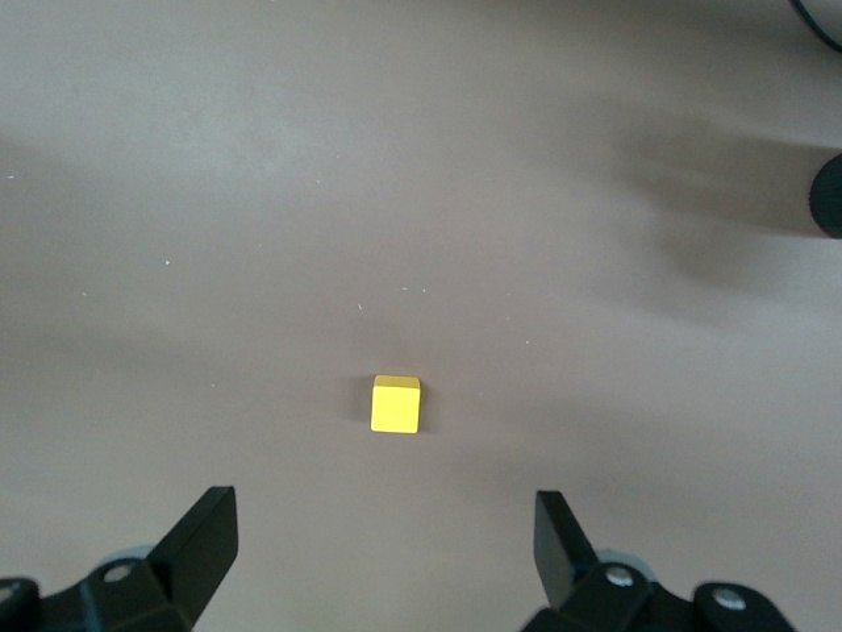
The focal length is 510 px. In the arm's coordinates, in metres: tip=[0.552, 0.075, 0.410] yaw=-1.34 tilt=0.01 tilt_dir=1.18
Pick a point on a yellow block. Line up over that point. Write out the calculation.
Yellow block: pixel (396, 395)
Spot straight below the gripper: (414, 331)
Offset right in the image: about -0.019 m
Offset up in the image: about -0.062 m
Image right, in the arm's axes = (cos(yaw), sin(yaw)) = (cos(-1.34), sin(-1.34)) = (0.229, -0.973)
Image up, in the arm's axes = (-sin(yaw), cos(yaw)) = (0.973, 0.229)
Move = offset right * image right + offset up * image up = -0.019 * (0.229, -0.973) + (-0.062) * (0.973, 0.229) = (-0.065, 0.004) m
New position = tip + move = (0.552, 0.075) + (-0.065, 0.004) = (0.487, 0.079) m
Length of the move = sqrt((-0.065)^2 + 0.004^2) = 0.065 m
Lined up before the move (within 0.02 m)? 0.065 >= 0.02, so no
